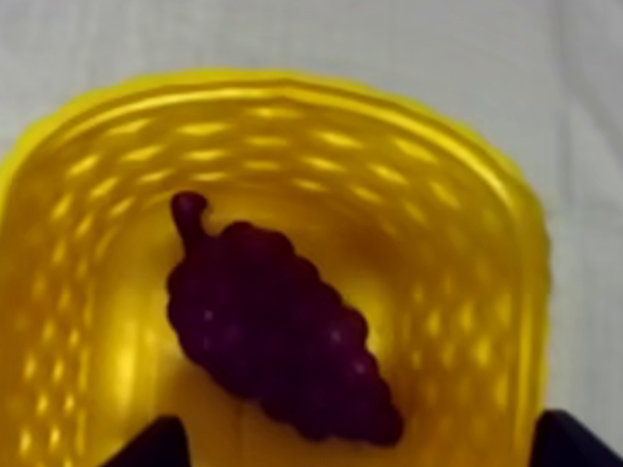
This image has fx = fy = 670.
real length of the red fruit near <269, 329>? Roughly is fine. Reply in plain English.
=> Judging from the image, the red fruit near <269, 329> is about 12 centimeters long.
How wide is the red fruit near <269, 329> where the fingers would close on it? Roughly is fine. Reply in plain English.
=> For the red fruit near <269, 329>, the width is 6 centimeters.
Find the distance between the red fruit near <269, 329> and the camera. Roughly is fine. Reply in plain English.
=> Relative to the camera, the red fruit near <269, 329> sits at a depth of 25 centimeters.
